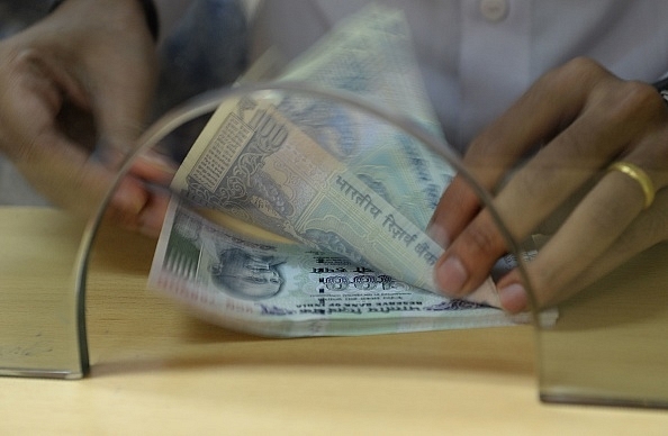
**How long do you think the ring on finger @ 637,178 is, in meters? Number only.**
0.019

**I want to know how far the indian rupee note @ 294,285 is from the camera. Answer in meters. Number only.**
0.410

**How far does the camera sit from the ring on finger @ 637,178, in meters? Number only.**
0.379

